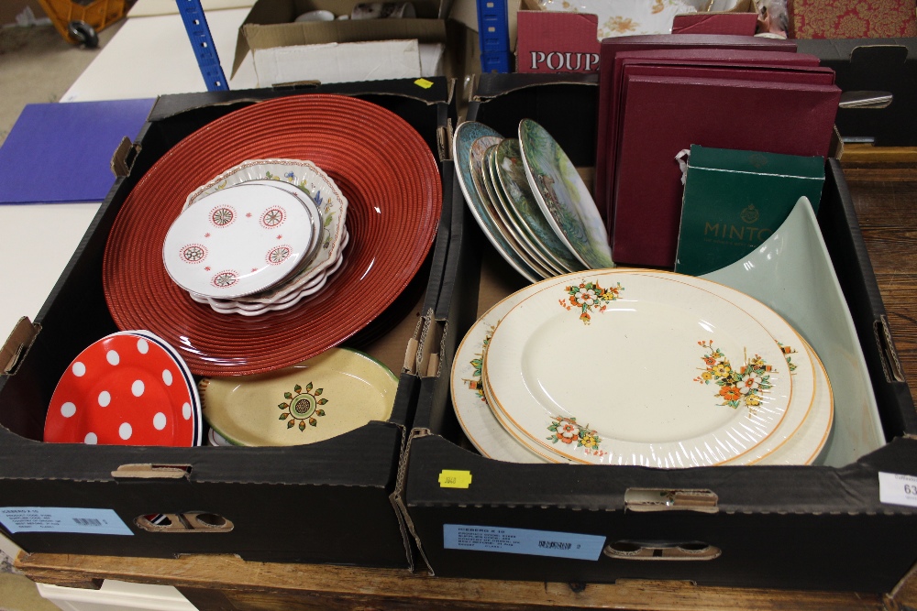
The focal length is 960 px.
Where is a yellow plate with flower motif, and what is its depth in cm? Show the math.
Position in the image: (301, 399)
Edges: (204, 416), (396, 385)
Size in the image = √((396 − 204)² + (416 − 385)²) = 194 px
Real size ≈ 19.8 cm
Distance = focal length × real size / size in the image = 960 × 19.8 / 194 = 98.0 cm
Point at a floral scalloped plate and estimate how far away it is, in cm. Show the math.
Position in the image: (635, 372)
Edges: (486, 353), (808, 399)
Size in the image = √((808 − 486)² + (399 − 353)²) = 325 px
Real size ≈ 30.0 cm
Distance = focal length × real size / size in the image = 960 × 30.0 / 325 = 88.6 cm
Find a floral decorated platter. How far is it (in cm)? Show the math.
Position in the image: (773, 450)
Edges: (451, 387), (831, 398)
Size in the image = √((831 − 451)² + (398 − 387)²) = 380 px
Real size ≈ 33.6 cm
Distance = focal length × real size / size in the image = 960 × 33.6 / 380 = 84.9 cm
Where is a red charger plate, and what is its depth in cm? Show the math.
Position in the image: (372, 225)
Edges: (111, 313), (433, 157)
Size in the image = √((433 − 111)² + (313 − 157)²) = 358 px
Real size ≈ 39.7 cm
Distance = focal length × real size / size in the image = 960 × 39.7 / 358 = 106.5 cm
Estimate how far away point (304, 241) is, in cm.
102.2
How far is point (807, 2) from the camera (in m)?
1.311
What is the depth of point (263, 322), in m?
1.008
